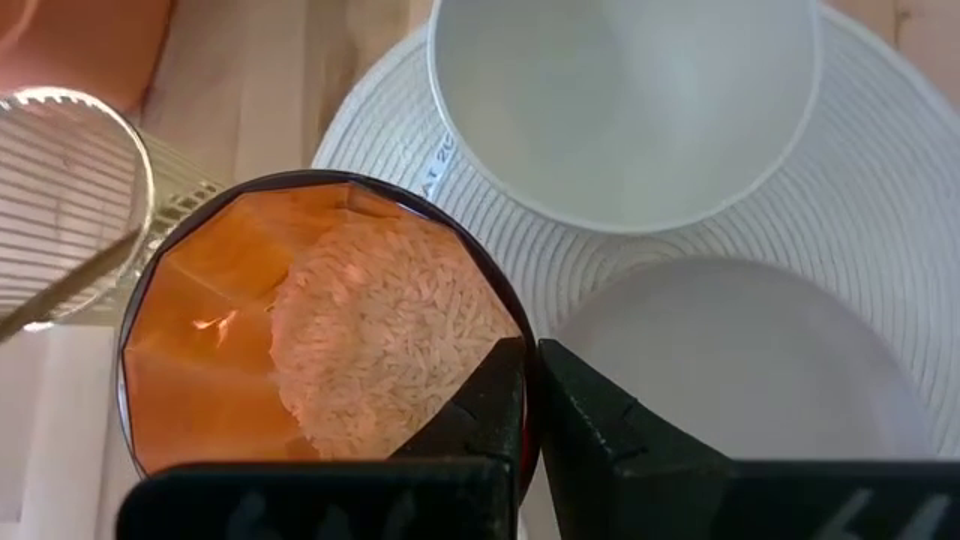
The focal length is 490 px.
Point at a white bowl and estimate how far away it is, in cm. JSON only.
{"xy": [624, 105], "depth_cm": 25.1}
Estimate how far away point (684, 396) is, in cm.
23.1
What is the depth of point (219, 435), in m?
0.112
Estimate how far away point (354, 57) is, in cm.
26.5
